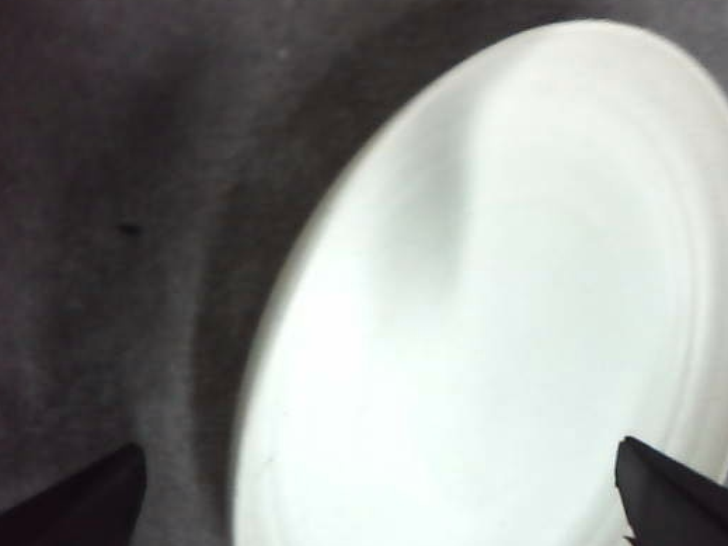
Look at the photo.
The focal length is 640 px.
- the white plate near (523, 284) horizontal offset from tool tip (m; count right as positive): +0.041
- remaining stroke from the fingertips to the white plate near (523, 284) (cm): 7.7
